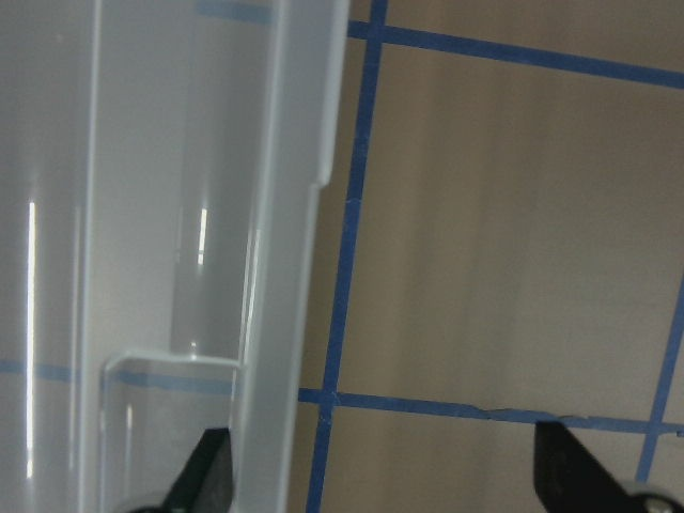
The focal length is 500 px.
Q1. How far away does the point at column 91, row 200 sit from the point where this was shot, in meters? Format: JSON
A1. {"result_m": 0.313}

Q2. How far away does the point at column 448, row 119 sit from the point where this was shot, in meters? Format: JSON
A2. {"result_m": 0.316}

Q3. How far away does the point at column 64, row 414 sit from the point where this was shot, in meters? Format: JSON
A3. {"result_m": 0.335}

